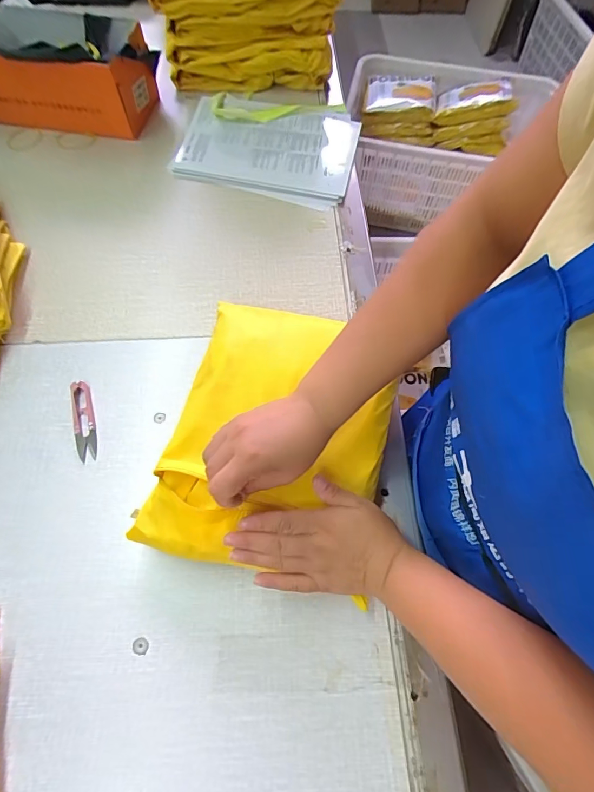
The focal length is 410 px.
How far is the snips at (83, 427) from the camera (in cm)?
49.1
